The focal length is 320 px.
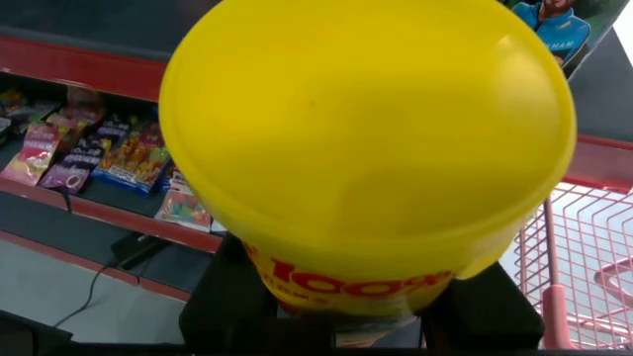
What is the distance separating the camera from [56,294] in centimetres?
112.2

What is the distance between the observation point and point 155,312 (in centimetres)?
107.0

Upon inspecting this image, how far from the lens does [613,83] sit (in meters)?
0.26

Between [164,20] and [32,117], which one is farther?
[32,117]

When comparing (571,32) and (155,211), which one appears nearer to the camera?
(571,32)

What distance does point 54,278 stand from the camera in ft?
3.77

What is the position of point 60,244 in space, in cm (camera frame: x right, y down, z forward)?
(-89.0, 24.0, 113.2)

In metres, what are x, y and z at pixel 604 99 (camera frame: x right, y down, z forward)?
(0.229, -0.061, 0.254)

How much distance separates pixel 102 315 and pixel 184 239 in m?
0.66

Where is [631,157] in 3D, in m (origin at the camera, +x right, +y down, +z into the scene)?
(0.235, -0.014, 0.239)

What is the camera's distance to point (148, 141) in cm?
77.8

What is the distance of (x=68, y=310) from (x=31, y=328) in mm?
1009

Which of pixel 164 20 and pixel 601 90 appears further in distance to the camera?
pixel 164 20

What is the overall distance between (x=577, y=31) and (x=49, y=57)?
0.47 metres

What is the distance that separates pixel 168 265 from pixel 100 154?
452mm

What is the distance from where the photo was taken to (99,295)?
1.11 metres

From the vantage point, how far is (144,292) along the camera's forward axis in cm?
110.3

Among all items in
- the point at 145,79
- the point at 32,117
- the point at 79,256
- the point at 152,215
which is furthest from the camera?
the point at 79,256

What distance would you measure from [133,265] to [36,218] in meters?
0.47

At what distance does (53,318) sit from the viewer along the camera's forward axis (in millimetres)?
1086

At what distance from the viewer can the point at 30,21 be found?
376 millimetres

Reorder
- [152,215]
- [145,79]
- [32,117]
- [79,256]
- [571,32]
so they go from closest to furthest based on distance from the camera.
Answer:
[571,32] < [145,79] < [152,215] < [32,117] < [79,256]

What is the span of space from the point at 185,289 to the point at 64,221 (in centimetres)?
55.1
